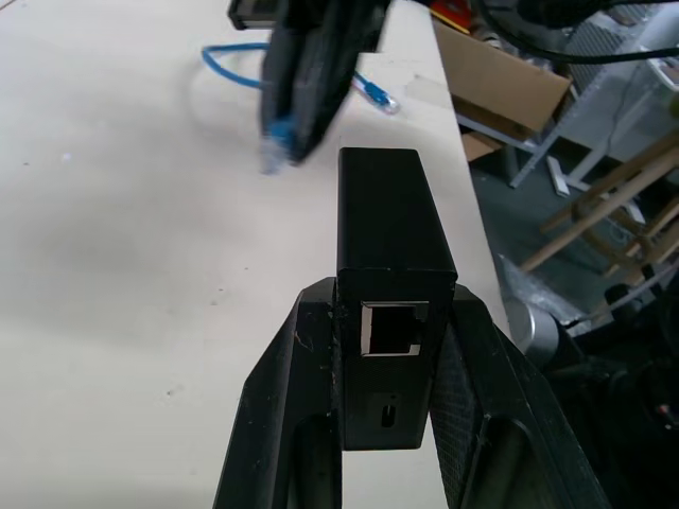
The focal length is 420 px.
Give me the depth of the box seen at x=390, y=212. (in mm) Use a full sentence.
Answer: Seen from the camera, the box seen at x=390, y=212 lies at a depth of 85 mm.
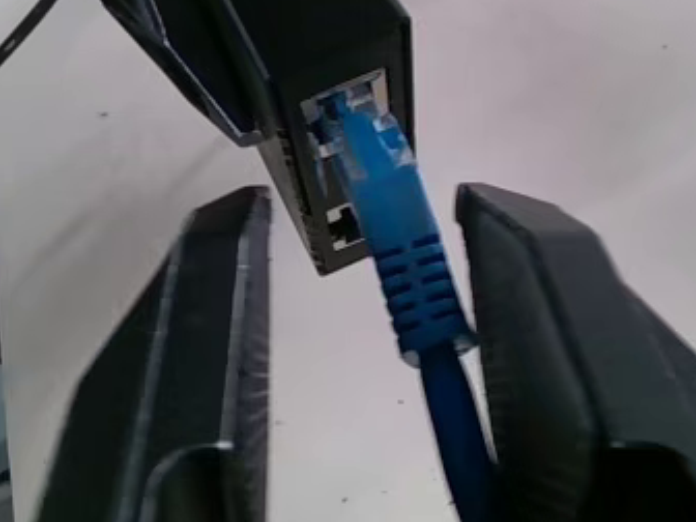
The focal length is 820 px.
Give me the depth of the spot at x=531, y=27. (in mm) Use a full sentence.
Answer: Seen from the camera, the spot at x=531, y=27 lies at a depth of 240 mm.
